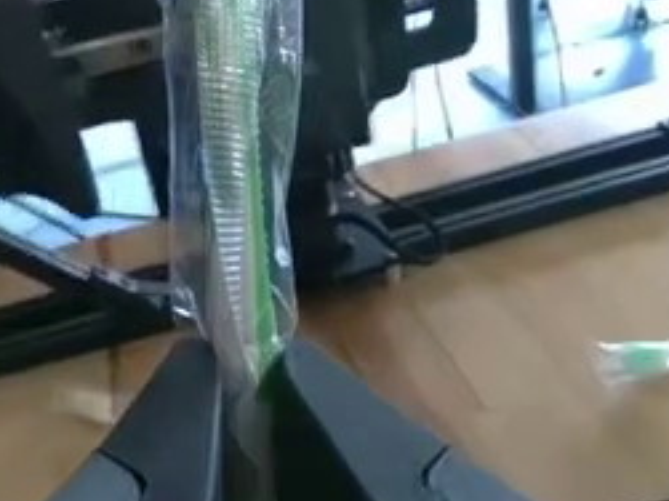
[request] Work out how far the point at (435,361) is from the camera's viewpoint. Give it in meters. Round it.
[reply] 0.60m
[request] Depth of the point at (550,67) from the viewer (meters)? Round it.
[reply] 2.94m
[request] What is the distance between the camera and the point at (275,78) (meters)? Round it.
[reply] 0.10m
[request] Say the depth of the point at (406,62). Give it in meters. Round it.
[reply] 0.27m
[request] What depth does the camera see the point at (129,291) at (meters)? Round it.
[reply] 0.65m
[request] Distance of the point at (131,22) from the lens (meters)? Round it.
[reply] 0.25m
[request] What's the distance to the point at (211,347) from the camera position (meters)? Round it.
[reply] 0.10m
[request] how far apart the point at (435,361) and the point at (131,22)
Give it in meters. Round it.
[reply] 0.40m
